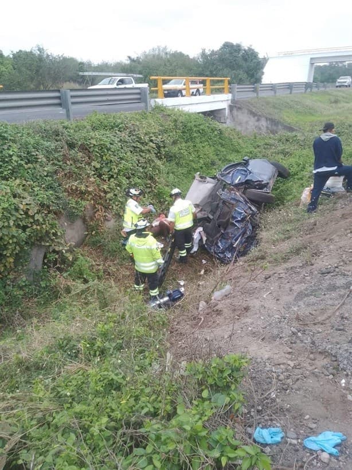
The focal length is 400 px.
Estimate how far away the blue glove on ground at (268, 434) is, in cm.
303.5
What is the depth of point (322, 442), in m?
2.908
